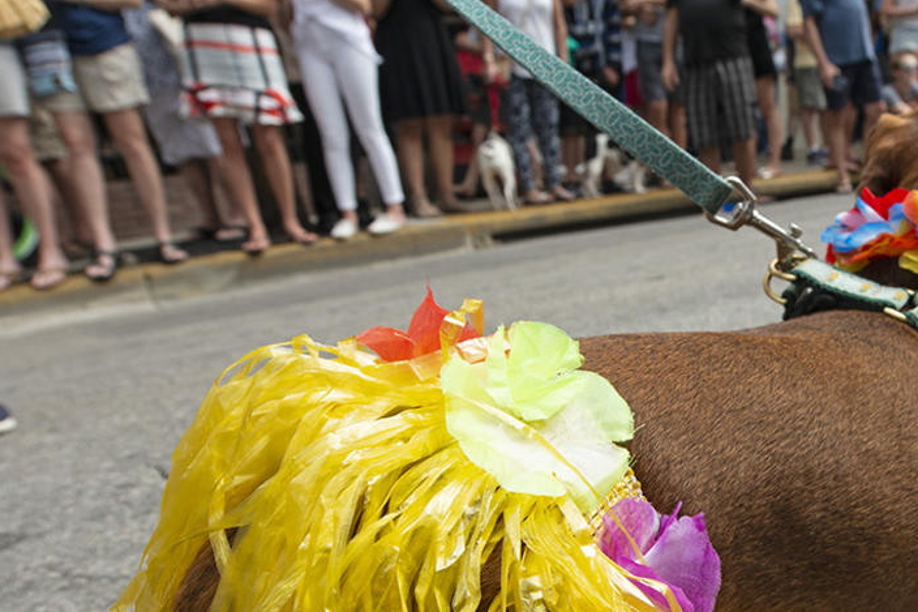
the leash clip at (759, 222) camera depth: 67 centimeters
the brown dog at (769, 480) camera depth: 51 centimeters
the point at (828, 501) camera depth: 53 centimeters
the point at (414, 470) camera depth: 46 centimeters
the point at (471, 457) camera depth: 45 centimeters
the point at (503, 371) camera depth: 48 centimeters
